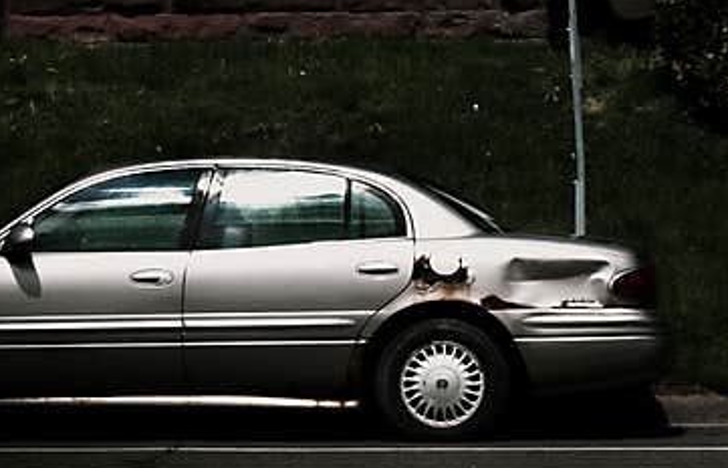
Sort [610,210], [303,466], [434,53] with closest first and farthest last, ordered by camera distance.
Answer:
1. [303,466]
2. [610,210]
3. [434,53]

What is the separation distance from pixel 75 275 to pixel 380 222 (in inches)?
62.1

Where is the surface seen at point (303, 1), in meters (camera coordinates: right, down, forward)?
(-0.51, -1.95, 20.89)

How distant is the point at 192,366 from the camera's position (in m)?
12.8

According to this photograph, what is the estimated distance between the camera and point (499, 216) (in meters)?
16.7

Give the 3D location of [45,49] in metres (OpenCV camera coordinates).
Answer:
(-2.58, -1.50, 20.39)

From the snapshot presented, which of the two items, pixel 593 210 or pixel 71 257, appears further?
pixel 593 210

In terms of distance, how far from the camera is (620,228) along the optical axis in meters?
16.3

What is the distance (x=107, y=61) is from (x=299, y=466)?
8663 mm

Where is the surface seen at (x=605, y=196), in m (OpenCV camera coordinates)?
(1.64, -0.25, 16.86)

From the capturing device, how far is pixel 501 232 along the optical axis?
12.9m

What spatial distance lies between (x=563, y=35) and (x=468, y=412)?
8746 millimetres

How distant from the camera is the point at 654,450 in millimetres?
12426

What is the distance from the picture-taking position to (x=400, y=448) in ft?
40.9

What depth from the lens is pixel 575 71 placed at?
15928 mm

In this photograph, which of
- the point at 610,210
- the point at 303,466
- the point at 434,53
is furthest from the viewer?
the point at 434,53

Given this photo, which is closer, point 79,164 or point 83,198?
point 83,198

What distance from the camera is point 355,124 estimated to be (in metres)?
18.3

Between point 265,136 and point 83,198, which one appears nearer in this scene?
point 83,198

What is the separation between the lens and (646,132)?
59.4 ft

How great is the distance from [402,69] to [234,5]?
7.06 ft

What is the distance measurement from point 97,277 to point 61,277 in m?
0.19

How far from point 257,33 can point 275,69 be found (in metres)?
1.51
